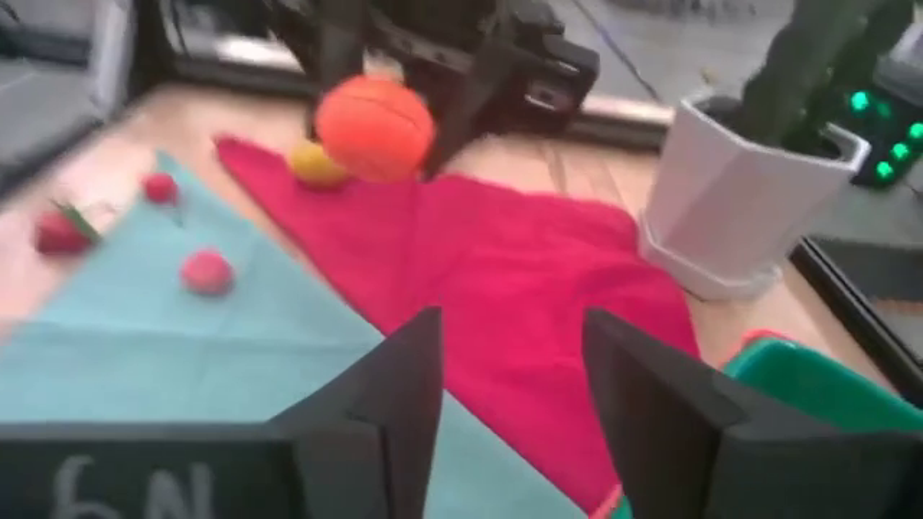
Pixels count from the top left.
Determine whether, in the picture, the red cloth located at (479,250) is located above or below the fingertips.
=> Above
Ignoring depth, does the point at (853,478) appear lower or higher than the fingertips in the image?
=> Lower
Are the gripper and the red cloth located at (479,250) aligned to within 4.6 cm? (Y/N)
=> N
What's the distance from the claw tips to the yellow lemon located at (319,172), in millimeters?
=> Around 362 mm
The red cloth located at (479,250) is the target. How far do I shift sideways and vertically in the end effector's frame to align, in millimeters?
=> 6 mm right, 82 mm down
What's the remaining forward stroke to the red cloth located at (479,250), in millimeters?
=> Around 285 mm
